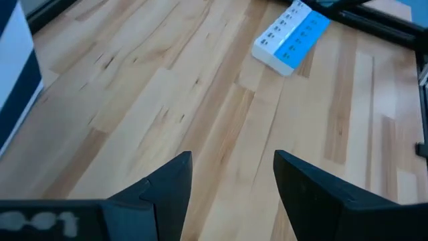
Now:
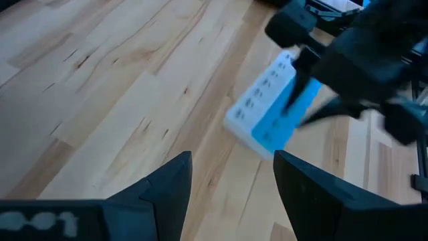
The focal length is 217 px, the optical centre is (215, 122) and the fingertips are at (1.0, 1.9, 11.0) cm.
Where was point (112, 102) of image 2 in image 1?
[135, 95]
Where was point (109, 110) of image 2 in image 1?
[133, 101]
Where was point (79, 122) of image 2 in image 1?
[110, 113]
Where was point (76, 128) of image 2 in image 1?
[108, 118]
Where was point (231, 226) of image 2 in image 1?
[244, 193]
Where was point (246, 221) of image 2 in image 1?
[257, 188]
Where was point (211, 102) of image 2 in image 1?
[220, 89]
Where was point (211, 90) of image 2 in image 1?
[220, 78]
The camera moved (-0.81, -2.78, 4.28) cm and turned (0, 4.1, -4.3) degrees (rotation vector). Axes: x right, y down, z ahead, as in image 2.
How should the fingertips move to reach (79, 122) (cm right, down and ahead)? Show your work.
In image 1: (110, 113)
Lens distortion: small
With the camera's turn undone = (110, 113) rotated by (0, -4.1, 4.3) degrees = (91, 104)
Disparity in y = 104 - 122 = -18 px
Pixels from centre = 104 - 122 = -18 px
Depth = (focal length * move down - pixels from centre * move ahead) / disparity = (217 * (-2.78) - (-18) * 4.28) / (-18) = (-603.26 - (-77.04)) / (-18) = -526.22 / (-18) = 29.2 cm
Right of the camera = (x - centre x) * depth / focal length = (79 - 215) * 29.2 / 217 = -18.3 cm
Down from the camera = (y - centre y) * depth / focal length = (122 - 122) * 29.2 / 217 = 0.0 cm
From the fingertips = (right, down, depth) - fingertips = (-18.3, 0.0, 29.2) - (1.0, 1.9, 11.0) = (-19.3, -1.9, 18.2) cm
Between the fingers? no
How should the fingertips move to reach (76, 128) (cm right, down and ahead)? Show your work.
In image 1: (108, 118)
Lens distortion: small
With the camera's turn undone = (108, 118) rotated by (0, -4.1, 4.3) degrees = (89, 109)
Disparity in y = 109 - 128 = -19 px
Pixels from centre = 109 - 122 = -13 px
Depth = (focal length * move down - pixels from centre * move ahead) / disparity = (217 * (-2.78) - (-13) * 4.28) / (-19) = (-603.26 - (-55.64)) / (-19) = -547.62 / (-19) = 28.8 cm
Right of the camera ~ -18.6 cm
Down from the camera ~ 0.7 cm
From the fingertips = (right, down, depth) - fingertips = (-18.6, 0.7, 28.8) - (1.0, 1.9, 11.0) = (-19.6, -1.2, 17.8) cm
Between the fingers? no
